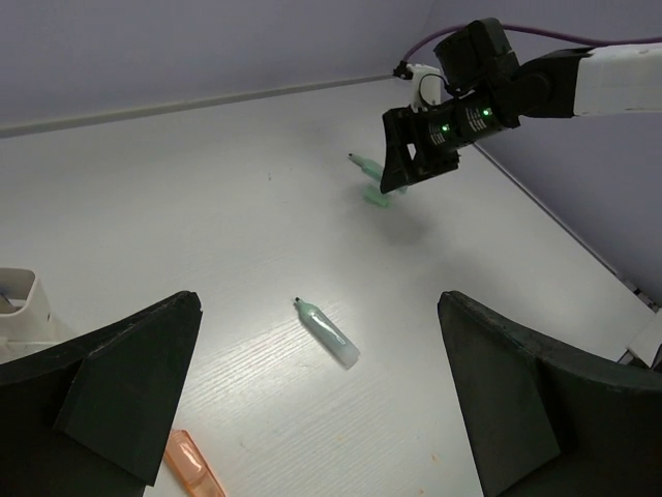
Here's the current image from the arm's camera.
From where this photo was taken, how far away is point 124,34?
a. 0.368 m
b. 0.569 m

b

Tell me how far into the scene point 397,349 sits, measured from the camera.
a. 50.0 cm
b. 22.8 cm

a

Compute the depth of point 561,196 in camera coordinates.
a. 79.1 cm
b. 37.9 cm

a

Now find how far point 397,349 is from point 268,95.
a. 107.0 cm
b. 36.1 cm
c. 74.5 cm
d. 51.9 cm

d

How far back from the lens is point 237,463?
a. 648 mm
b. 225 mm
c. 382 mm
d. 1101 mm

c

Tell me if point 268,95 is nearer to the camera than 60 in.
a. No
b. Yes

b

